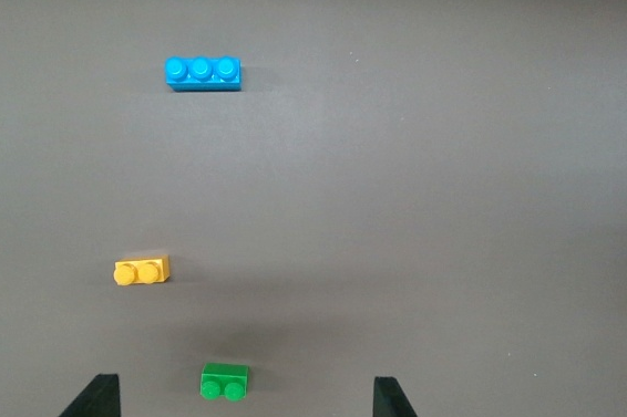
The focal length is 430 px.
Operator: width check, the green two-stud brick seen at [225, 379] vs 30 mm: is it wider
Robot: yes
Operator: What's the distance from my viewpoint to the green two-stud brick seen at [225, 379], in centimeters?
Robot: 59 cm
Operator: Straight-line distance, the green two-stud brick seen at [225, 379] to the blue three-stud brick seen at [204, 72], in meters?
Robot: 0.41 m
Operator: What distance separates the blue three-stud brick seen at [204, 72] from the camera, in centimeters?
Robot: 54 cm
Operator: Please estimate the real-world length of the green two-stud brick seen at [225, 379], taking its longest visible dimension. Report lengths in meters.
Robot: 0.06 m
